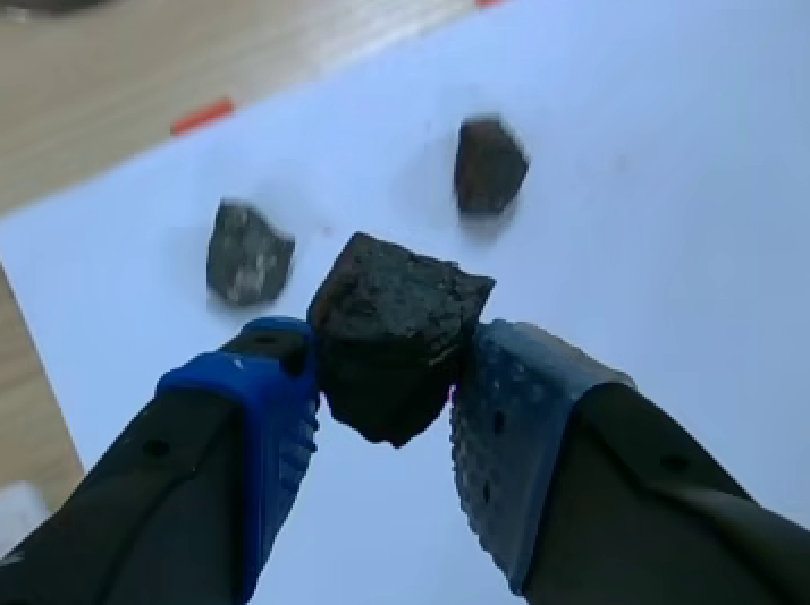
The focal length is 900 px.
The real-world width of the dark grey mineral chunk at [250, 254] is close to 0.8in.
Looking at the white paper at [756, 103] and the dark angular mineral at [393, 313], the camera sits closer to the dark angular mineral.
